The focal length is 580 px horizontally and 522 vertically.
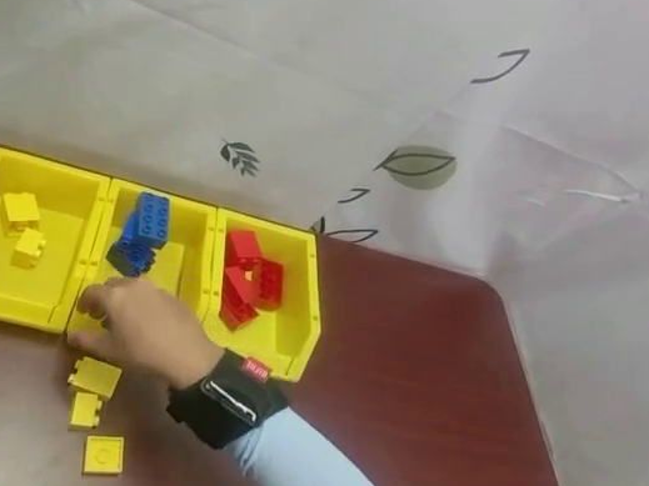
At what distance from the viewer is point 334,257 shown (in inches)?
32.26

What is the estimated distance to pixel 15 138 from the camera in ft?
2.030

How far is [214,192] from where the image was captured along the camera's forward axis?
0.711 meters

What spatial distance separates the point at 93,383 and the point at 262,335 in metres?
0.206

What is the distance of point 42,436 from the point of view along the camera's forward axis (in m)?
0.465

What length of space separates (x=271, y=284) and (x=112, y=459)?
276 millimetres

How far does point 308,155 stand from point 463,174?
187 millimetres

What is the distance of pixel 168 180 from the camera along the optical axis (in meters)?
0.690

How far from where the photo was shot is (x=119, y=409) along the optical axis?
1.678 feet

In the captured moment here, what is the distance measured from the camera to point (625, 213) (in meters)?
0.726

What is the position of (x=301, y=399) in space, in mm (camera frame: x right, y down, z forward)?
(-27, 193, 652)

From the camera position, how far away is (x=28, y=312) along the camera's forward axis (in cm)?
48.7

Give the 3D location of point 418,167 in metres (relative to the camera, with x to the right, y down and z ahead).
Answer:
(0.107, -0.098, 0.704)

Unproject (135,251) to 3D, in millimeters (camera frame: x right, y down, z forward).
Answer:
(-194, 10, 576)

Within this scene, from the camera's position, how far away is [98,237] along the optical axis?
52.9cm

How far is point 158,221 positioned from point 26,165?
150mm
